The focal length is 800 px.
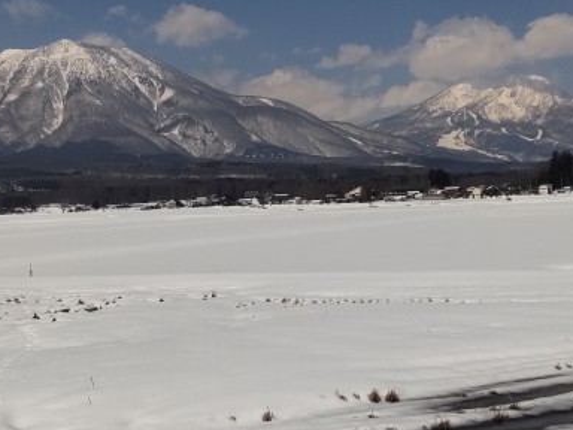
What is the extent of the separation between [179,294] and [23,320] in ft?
32.2

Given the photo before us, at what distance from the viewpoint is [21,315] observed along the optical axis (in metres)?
29.5

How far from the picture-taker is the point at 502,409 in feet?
44.7

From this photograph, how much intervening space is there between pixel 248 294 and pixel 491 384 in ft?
68.2

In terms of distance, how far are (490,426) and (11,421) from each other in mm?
8210

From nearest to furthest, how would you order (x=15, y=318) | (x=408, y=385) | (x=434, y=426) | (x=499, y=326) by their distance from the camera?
(x=434, y=426), (x=408, y=385), (x=499, y=326), (x=15, y=318)

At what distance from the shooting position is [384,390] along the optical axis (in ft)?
51.5

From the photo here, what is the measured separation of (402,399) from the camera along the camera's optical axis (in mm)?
15004

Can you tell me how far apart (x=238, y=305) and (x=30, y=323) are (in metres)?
7.92

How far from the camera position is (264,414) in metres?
14.1

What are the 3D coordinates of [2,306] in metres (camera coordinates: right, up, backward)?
(-11.74, -3.79, -32.84)

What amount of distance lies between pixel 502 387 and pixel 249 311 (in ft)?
46.6

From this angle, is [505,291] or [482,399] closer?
[482,399]

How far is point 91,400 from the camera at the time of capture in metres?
15.4

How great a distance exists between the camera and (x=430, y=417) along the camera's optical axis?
13400 millimetres

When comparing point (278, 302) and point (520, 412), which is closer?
point (520, 412)

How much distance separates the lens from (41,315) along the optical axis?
29.2 metres

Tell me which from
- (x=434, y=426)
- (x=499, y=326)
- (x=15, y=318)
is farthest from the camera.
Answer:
(x=15, y=318)

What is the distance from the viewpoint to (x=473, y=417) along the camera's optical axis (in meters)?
13.3

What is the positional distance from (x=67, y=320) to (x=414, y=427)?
17737 millimetres

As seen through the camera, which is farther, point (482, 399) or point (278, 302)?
point (278, 302)

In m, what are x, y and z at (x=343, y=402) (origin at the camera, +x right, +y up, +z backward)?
(1.06, -3.48, -14.94)

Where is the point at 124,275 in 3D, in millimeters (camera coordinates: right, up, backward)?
(-9726, -3635, -47932)
